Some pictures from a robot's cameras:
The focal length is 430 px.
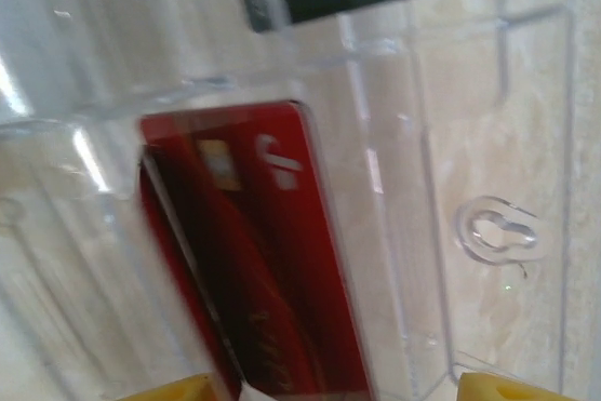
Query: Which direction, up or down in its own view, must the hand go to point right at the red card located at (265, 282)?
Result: Up.
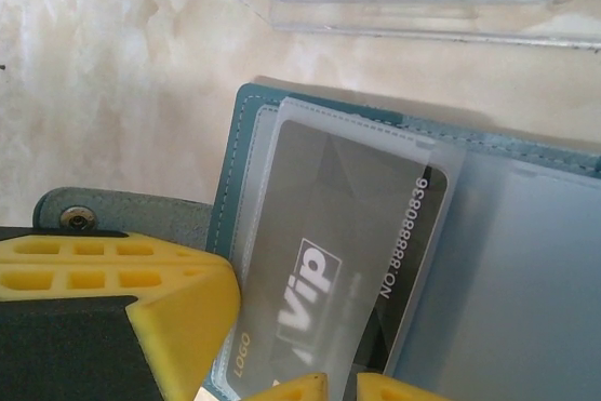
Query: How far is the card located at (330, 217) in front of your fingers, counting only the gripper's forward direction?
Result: About 2.9 centimeters.
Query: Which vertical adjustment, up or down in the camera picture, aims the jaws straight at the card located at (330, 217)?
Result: Up.
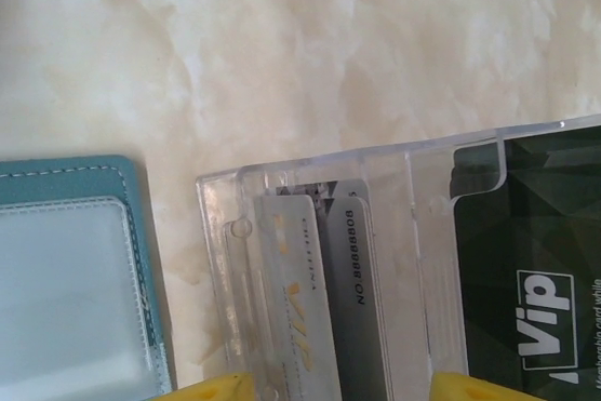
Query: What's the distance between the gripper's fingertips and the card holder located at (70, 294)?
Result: About 7.9 centimeters.
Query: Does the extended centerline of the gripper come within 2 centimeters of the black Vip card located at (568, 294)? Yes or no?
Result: No.
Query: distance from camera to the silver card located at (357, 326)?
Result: About 10.9 centimeters.
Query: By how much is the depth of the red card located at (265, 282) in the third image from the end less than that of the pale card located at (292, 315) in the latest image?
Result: 2.4 centimeters.
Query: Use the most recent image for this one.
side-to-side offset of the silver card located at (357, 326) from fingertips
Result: 0.4 centimeters right.
